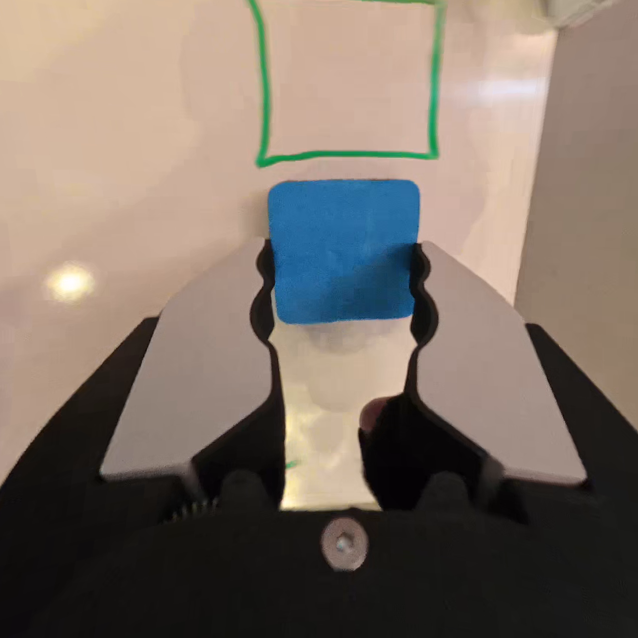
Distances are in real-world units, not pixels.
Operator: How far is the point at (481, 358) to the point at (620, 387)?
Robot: 15.4 cm.
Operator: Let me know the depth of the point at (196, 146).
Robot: 13.6 cm.
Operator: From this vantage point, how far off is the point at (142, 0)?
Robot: 11.7 cm.
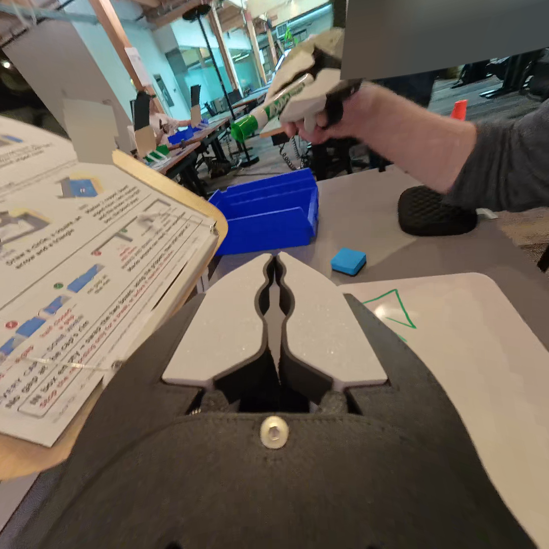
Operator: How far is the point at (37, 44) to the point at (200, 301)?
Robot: 767.4 cm.
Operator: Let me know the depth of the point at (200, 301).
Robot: 9.0 cm.
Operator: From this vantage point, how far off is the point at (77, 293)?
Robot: 21.2 cm.
